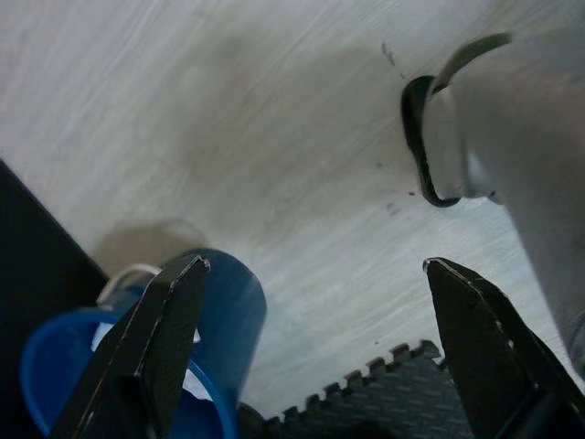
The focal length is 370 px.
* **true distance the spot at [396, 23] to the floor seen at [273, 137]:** 0.23 m
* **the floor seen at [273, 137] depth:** 0.57 m
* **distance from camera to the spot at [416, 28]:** 0.49 m
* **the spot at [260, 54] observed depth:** 0.54 m
